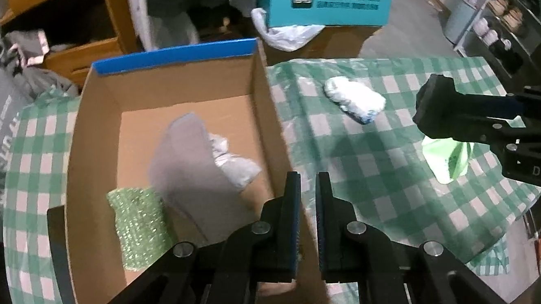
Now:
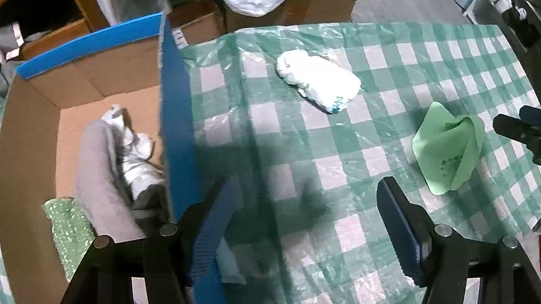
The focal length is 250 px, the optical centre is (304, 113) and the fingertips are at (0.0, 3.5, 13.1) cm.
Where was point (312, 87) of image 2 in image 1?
[353, 103]
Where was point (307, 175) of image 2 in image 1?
[352, 166]
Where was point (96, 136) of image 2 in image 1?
[193, 130]
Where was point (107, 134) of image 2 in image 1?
[202, 129]
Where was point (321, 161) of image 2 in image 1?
[361, 156]
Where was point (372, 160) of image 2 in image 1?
[394, 157]
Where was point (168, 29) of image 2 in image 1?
[258, 53]
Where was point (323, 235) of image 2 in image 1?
[367, 209]
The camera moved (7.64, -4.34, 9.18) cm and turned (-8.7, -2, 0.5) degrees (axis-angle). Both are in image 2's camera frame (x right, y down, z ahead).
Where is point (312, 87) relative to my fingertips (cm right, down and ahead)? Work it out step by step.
Match in image 1: (353, 103)
Lens distortion: small
With the camera's turn undone = (353, 103) rotated by (8.7, 2, -0.5) degrees = (363, 64)
Disparity in x = 363 - 312 = 51 px
Pixels from centre = 363 - 304 = 59 px
Depth = (focal length * move right - pixels from centre * move ahead) / disparity = (250 * 7.64 - 59 * 9.18) / 51 = (1910 - 541.62) / 51 = 1368.38 / 51 = 26.8 cm
Right of the camera = (x - centre x) * depth / focal length = (312 - 304) * 26.8 / 250 = 0.9 cm
Down from the camera = (y - centre y) * depth / focal length = (87 - 113) * 26.8 / 250 = -2.8 cm
Offset = (right, down, depth) - fingertips = (0.9, -2.8, 26.8) - (0.0, 3.5, 13.1) = (0.9, -6.3, 13.7) cm
Between the fingers? no
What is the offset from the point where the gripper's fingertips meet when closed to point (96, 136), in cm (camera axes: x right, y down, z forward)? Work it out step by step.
Match in image 1: (193, 130)
Lens distortion: too large to triangulate
Estimated depth: about 16.7 cm
Right of the camera: about -18.7 cm
Down from the camera: about 2.0 cm
Offset = (right, down, depth) - fingertips = (-18.7, 2.0, 16.7) - (0.0, 3.5, 13.1) = (-18.7, -1.5, 3.6) cm
Between the fingers? no
